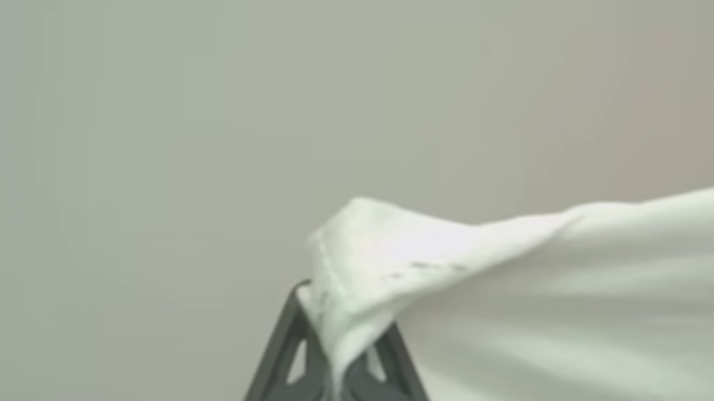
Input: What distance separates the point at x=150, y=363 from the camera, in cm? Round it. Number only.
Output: 33
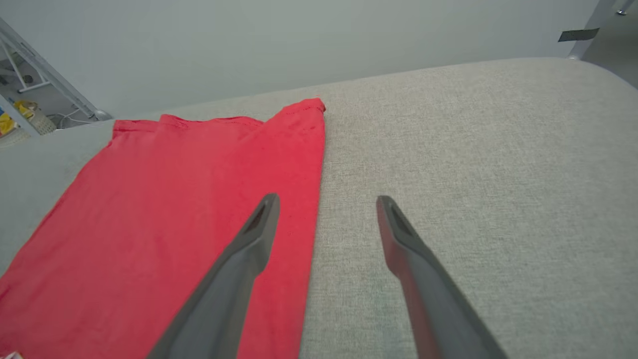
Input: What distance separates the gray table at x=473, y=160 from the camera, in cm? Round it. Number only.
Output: 22
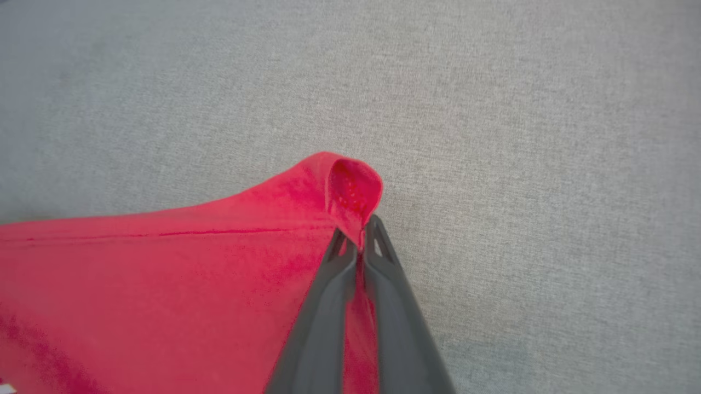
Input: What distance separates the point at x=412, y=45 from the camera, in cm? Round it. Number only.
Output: 21
